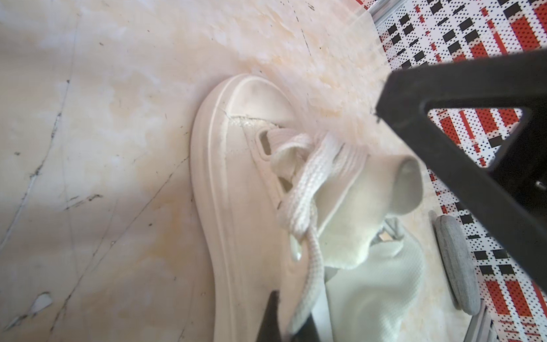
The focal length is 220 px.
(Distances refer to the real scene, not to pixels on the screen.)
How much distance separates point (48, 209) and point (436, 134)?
17.0 centimetres

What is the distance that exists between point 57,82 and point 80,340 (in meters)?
0.127

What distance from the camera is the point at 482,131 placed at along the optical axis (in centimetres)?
46.7

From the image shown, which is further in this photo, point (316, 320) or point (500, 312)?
point (500, 312)

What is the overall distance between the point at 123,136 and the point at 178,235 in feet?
0.220

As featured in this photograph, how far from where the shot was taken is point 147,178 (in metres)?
0.144

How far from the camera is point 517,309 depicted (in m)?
0.428

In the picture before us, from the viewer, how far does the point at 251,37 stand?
0.250 metres

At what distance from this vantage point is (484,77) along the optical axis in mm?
60

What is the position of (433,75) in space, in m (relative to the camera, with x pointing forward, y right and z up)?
(0.068, 0.051, 0.028)

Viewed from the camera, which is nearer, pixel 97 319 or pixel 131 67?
pixel 97 319

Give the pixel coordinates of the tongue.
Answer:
[377,200]

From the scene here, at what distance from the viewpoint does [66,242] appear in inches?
4.48

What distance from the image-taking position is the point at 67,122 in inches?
5.08

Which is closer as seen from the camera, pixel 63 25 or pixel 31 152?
pixel 31 152

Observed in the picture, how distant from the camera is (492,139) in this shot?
455 mm

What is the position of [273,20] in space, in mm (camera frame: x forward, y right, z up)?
(288, 1, 179)

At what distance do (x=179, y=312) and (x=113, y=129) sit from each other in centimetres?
11.0
